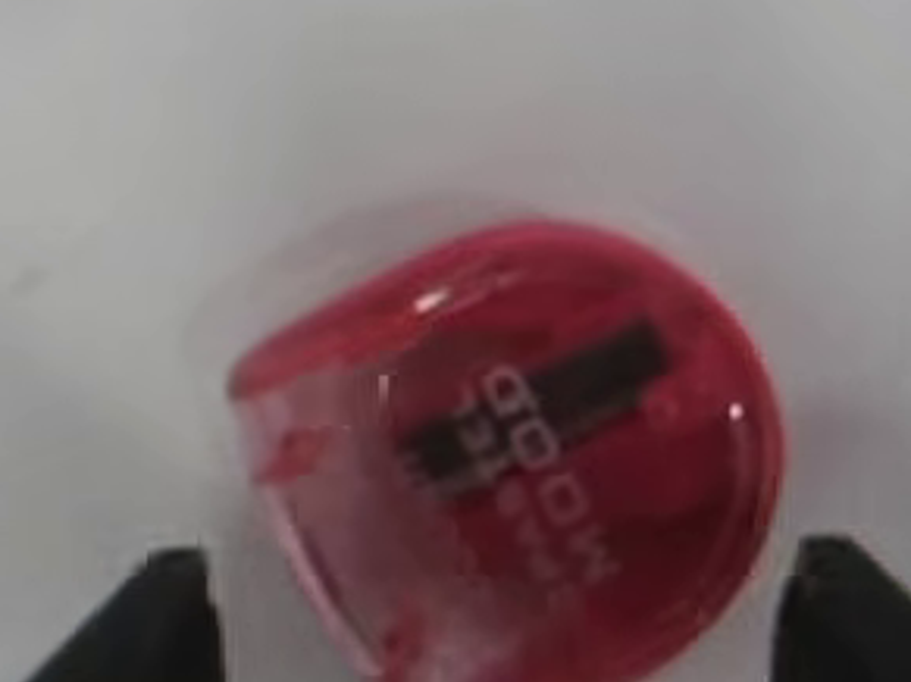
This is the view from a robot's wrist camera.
Tell me how wide the red pencil sharpener located at <514, 467> is. I need it in metres. No need to be exact.
0.04 m.
